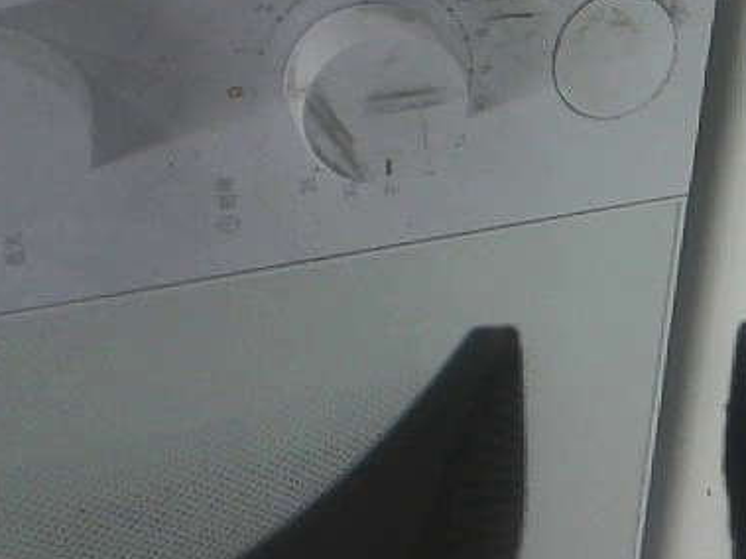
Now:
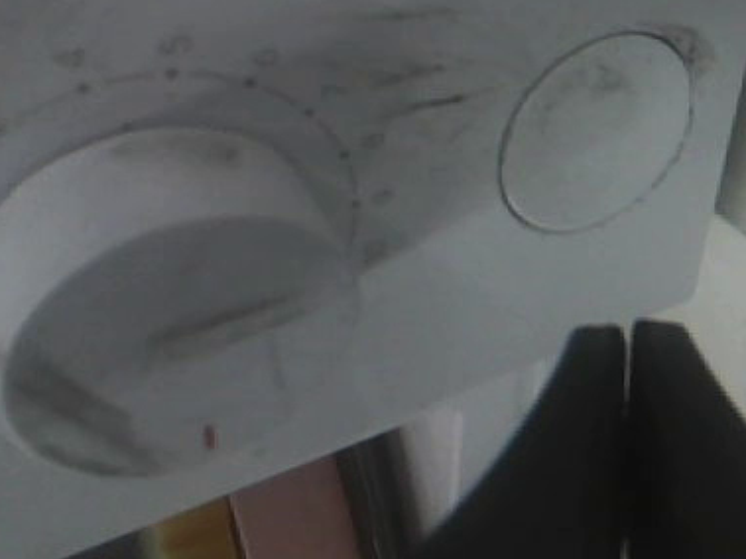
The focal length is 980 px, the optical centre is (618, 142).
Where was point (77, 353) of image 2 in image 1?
[337, 96]
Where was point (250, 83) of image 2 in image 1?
out of view
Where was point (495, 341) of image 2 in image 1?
[550, 185]
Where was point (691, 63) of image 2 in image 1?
[673, 16]
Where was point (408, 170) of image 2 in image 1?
[500, 54]
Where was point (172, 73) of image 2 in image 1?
out of view
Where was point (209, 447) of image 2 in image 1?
[388, 173]
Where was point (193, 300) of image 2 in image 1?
[390, 80]
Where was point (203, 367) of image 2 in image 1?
[391, 121]
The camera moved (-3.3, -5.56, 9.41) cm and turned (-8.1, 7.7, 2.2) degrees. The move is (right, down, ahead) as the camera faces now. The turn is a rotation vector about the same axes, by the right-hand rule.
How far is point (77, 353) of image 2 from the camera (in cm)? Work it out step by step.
Same point in image 1: (337, 96)
Lens distortion: small
Without the rotation = (337, 96) rotated by (8.1, -7.7, -2.2) degrees = (177, -37)
Parallax in y = -37 − 353 = -390 px
Pixels from centre = -37 − 142 = -179 px
Depth = (focal length × move down − pixels from centre × move ahead) / parallax = (980 × (-5.56) − (-179) × 9.41) / (-390) = (-5448.8 − (-1684.39)) / (-390) = -3764.41 / (-390) = 9.7 cm
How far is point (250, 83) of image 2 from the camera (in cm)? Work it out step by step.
Same point in image 1: out of view, so can't triangulate
Depth ≈ 11.1 cm
